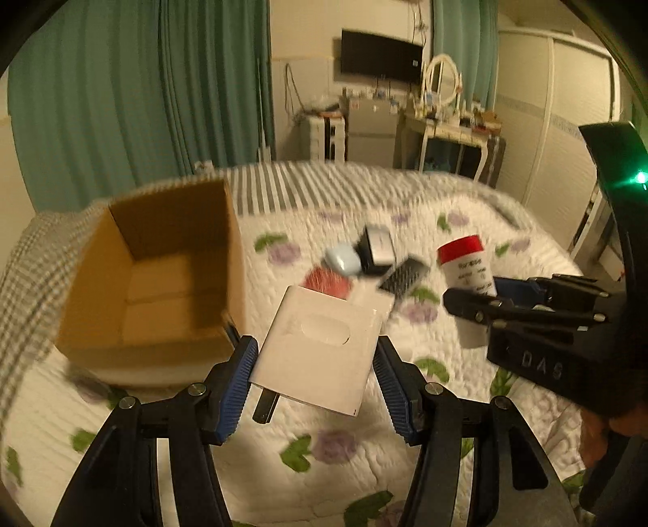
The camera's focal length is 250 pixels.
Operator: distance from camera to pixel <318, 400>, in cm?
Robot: Around 9.2 centimeters
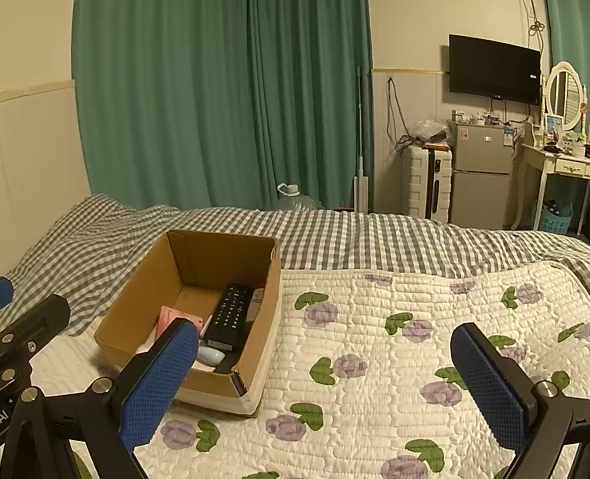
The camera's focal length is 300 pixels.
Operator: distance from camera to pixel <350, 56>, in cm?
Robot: Around 179.0 centimeters
